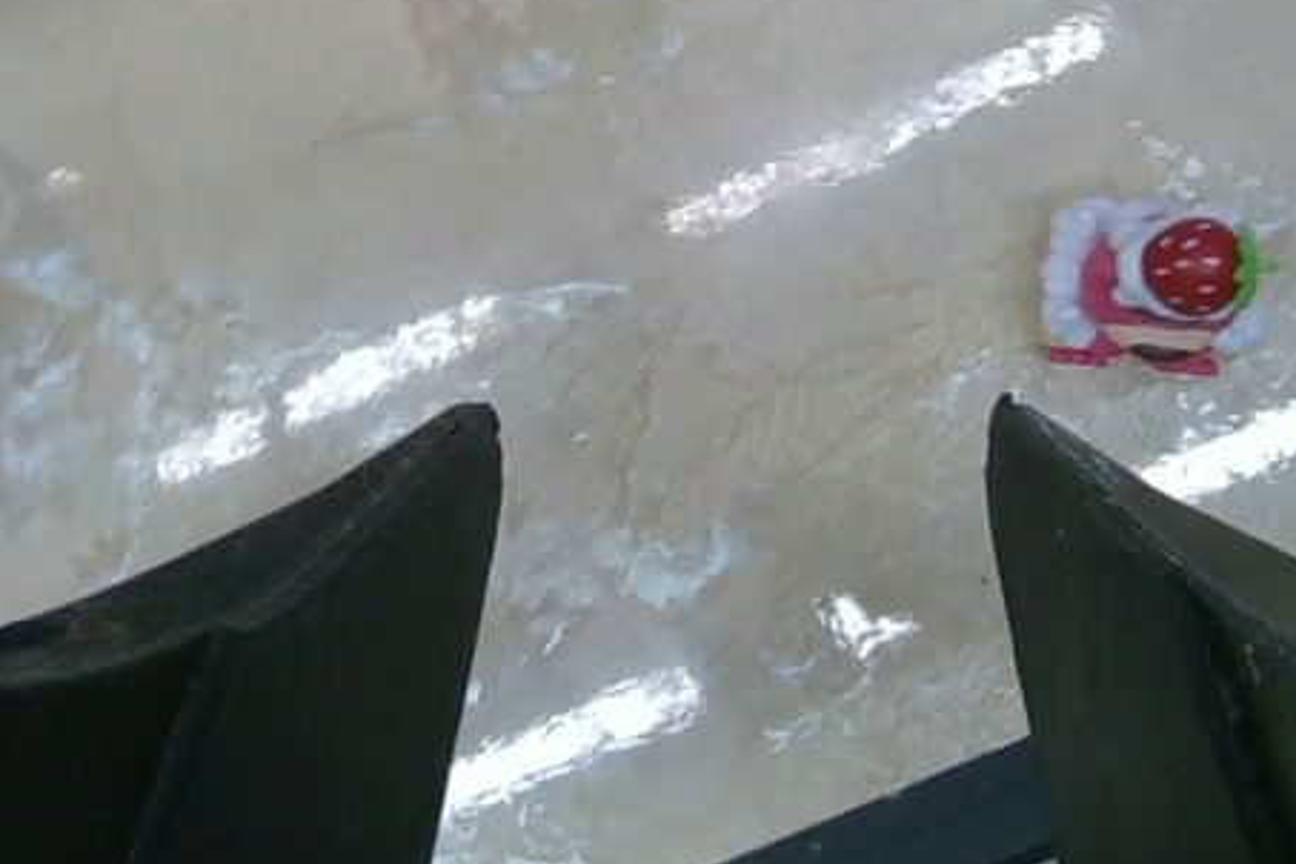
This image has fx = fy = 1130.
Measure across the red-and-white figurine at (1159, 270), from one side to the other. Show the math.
Actual span ≈ 3.9 cm
Opposite edges: (1153, 365), (1164, 200)
Apparent span = sqrt((1164 - 1153)^2 + (365 - 200)^2) = 165 px
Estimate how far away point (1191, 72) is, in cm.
30.1
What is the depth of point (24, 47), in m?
0.35
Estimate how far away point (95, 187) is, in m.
0.34
